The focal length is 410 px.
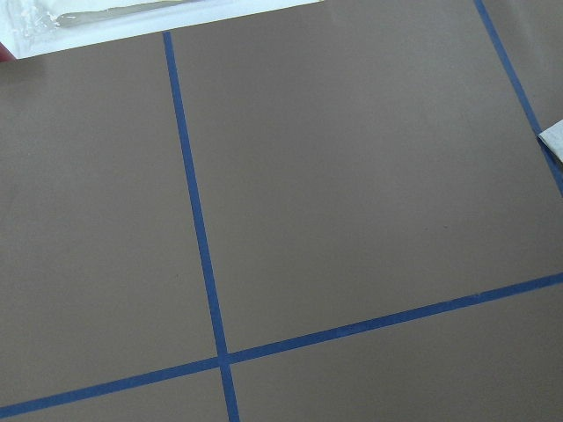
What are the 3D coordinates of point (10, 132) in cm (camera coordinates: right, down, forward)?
(-31.6, -9.5, 47.5)

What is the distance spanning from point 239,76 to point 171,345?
1.043 ft

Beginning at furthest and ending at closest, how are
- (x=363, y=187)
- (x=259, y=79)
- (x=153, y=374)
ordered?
(x=259, y=79) → (x=363, y=187) → (x=153, y=374)

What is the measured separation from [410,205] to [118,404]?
361 millimetres

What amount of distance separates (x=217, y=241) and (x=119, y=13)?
1.418 feet

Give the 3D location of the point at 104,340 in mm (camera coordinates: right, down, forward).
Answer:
(-178, 128, 410)

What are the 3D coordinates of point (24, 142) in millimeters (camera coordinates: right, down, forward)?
(-298, -82, 472)

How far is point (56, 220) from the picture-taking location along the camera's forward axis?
17.55 inches

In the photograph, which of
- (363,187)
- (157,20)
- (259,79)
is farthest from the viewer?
(157,20)

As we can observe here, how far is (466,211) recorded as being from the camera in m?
0.448

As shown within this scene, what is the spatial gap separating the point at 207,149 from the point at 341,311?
0.767 ft

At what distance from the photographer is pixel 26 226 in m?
0.444

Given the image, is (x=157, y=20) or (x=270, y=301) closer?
(x=270, y=301)

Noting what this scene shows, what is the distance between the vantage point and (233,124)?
47.9cm

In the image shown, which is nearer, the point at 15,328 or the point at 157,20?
the point at 15,328

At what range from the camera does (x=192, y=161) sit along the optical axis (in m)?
0.466

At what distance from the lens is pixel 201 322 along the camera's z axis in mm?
416

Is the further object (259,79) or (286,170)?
(259,79)

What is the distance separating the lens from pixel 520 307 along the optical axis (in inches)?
16.52

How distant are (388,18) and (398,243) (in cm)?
29.3

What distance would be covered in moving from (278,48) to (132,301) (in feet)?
1.125

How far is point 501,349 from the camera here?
1.338 feet

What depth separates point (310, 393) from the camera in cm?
39.7
